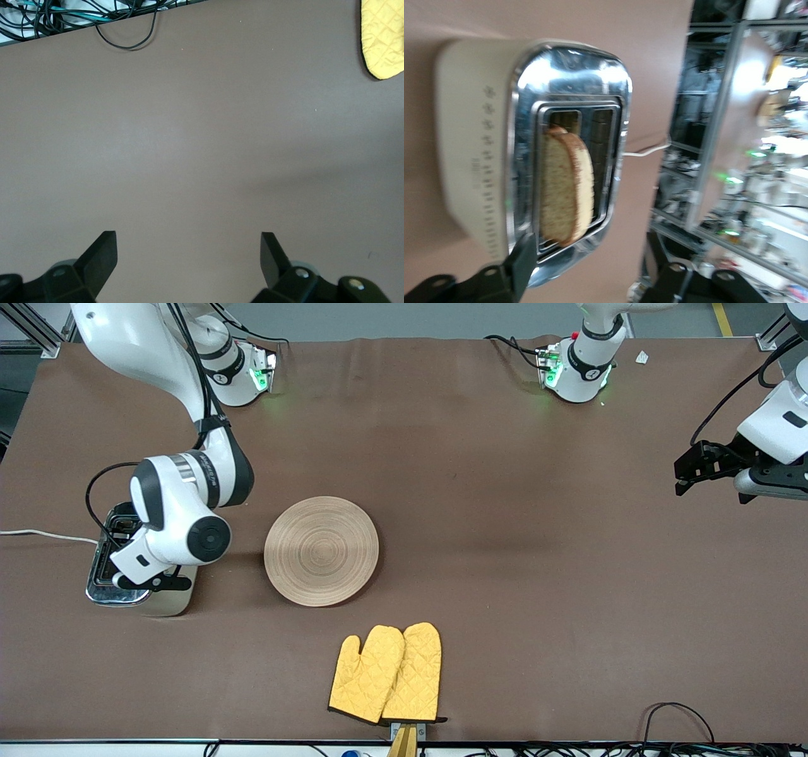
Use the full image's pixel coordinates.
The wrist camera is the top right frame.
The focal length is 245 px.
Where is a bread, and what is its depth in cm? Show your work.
Position in the image: (567, 186)
Opposite edges: (566, 129), (566, 246)
Apparent size = 246 − 129 = 117 px
Real size ≈ 10.1 cm
Distance = focal length × real size / apparent size = 245 × 10.1 / 117 = 21.1 cm
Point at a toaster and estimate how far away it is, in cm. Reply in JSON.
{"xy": [468, 145], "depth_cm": 23.1}
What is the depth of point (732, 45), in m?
1.21
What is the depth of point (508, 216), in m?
0.20
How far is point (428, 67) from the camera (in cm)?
27.2
